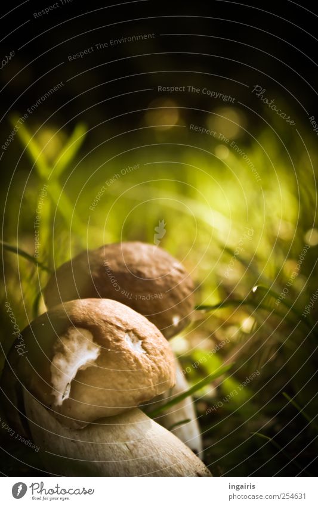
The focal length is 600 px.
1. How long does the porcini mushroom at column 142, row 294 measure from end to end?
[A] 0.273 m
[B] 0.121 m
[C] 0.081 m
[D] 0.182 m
[B] 0.121 m
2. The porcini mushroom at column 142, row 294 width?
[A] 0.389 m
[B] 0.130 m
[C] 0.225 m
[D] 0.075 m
[D] 0.075 m
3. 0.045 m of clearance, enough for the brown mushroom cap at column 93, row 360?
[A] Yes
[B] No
[B] No
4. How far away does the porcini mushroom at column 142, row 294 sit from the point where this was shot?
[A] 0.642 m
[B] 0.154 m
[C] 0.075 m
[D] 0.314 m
[D] 0.314 m
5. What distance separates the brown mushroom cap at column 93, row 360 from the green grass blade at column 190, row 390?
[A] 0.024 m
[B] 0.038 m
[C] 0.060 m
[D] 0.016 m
[C] 0.060 m
